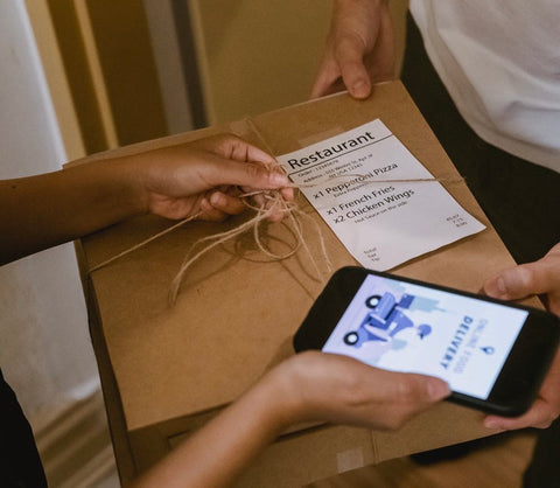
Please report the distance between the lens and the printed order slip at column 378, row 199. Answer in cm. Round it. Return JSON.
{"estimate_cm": 75}
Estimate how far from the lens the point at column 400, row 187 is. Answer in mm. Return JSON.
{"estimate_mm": 755}
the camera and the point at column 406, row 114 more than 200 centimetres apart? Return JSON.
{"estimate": false}
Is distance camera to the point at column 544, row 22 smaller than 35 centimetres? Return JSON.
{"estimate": false}
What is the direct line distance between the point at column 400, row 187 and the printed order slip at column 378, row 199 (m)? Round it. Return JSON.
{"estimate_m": 0.02}
